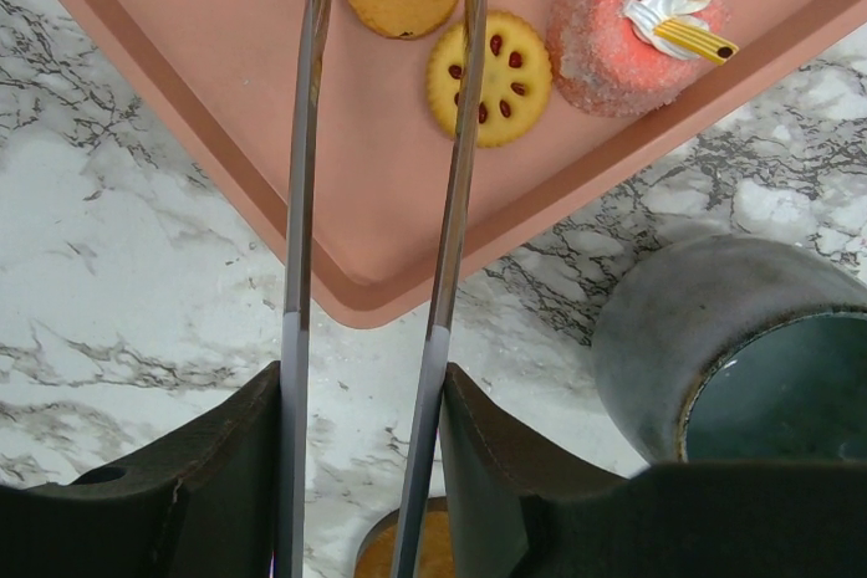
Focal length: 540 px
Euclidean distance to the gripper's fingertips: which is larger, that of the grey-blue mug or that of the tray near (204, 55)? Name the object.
the grey-blue mug
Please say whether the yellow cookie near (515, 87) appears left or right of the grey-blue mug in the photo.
left
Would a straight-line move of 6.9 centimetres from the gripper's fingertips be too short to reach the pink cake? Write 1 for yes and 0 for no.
1
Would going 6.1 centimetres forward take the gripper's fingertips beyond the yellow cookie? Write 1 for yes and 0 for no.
0
